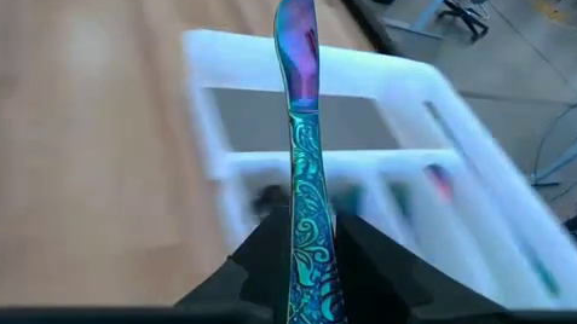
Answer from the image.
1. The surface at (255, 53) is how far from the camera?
0.345 meters.
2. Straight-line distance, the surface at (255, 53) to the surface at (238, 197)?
0.150 meters.
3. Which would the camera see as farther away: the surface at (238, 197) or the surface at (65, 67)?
The surface at (65, 67).
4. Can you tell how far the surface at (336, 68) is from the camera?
0.398 meters.
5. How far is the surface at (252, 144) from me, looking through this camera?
0.326 meters.
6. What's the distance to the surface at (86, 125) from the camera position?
0.272 meters.
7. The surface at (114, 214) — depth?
0.242 meters.
